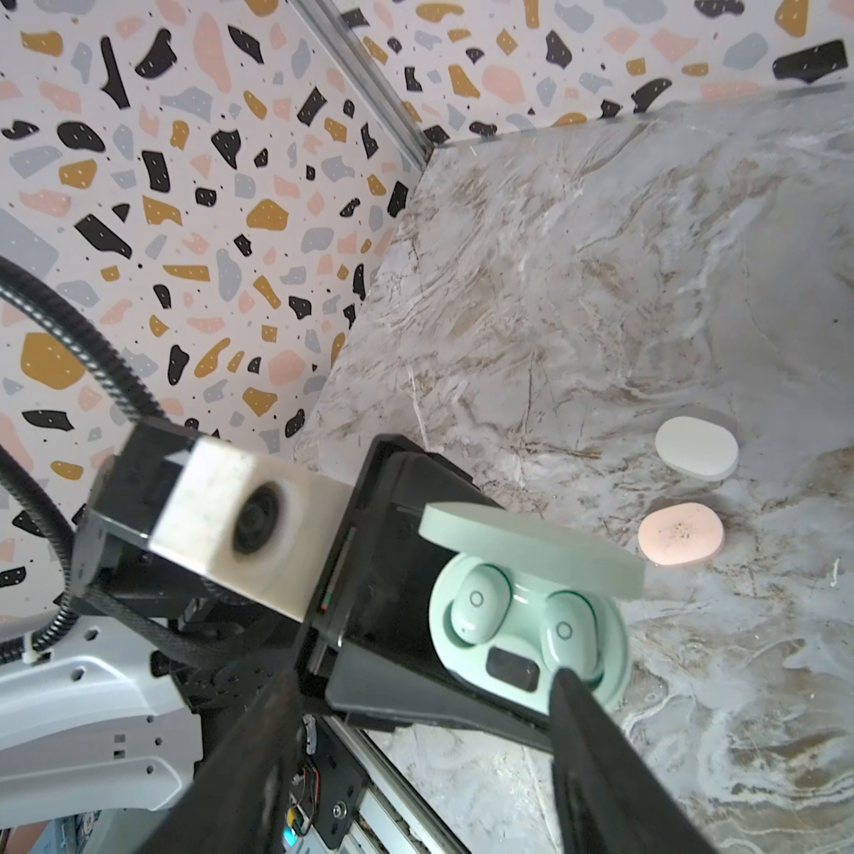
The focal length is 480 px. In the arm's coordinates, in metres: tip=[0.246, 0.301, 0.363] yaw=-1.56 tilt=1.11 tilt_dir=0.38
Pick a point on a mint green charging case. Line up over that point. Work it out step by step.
Mint green charging case: pixel (527, 650)
Where the gripper would land: (531, 699)
Error right in the picture ~ 0.001 m
Error up in the picture ~ 0.011 m
Picture right, in the arm's axes = (cos(yaw), sin(yaw)) = (cos(-1.56), sin(-1.56)) = (0.011, -1.000)
Picture up, in the arm's axes = (-sin(yaw), cos(yaw)) = (1.000, 0.011)
Move = error right * picture right + error up * picture up = 0.001 * (0.011, -1.000) + 0.011 * (1.000, 0.011) = (0.011, -0.001) m
Target = tip + move = (0.246, 0.301) + (0.011, -0.001) = (0.257, 0.300) m
Length of the move = sqrt(0.011**2 + (-0.001)**2) = 0.011 m
Lined up before moving (within 0.02 m)? 0.011 < 0.02, so yes
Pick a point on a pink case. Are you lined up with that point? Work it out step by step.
Pink case: pixel (680, 534)
Where the gripper would land: (531, 699)
Error right in the picture ~ 0.016 m
Error up in the picture ~ 0.106 m
Picture right, in the arm's axes = (cos(yaw), sin(yaw)) = (cos(-1.56), sin(-1.56)) = (0.011, -1.000)
Picture up, in the arm's axes = (-sin(yaw), cos(yaw)) = (1.000, 0.011)
Move = error right * picture right + error up * picture up = 0.016 * (0.011, -1.000) + 0.106 * (1.000, 0.011) = (0.106, -0.015) m
Target = tip + move = (0.246, 0.301) + (0.106, -0.015) = (0.352, 0.286) m
Length of the move = sqrt(0.106**2 + (-0.015)**2) = 0.107 m
Lined up (within 0.02 m)? 0.107 >= 0.02, so no
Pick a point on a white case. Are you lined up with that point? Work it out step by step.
White case: pixel (696, 447)
Where the gripper would land: (531, 699)
Error right in the picture ~ 0.044 m
Error up in the picture ~ 0.168 m
Picture right, in the arm's axes = (cos(yaw), sin(yaw)) = (cos(-1.56), sin(-1.56)) = (0.011, -1.000)
Picture up, in the arm's axes = (-sin(yaw), cos(yaw)) = (1.000, 0.011)
Move = error right * picture right + error up * picture up = 0.044 * (0.011, -1.000) + 0.168 * (1.000, 0.011) = (0.168, -0.042) m
Target = tip + move = (0.246, 0.301) + (0.168, -0.042) = (0.414, 0.259) m
Length of the move = sqrt(0.168**2 + (-0.042)**2) = 0.173 m
Lined up (within 0.02 m)? 0.173 >= 0.02, so no
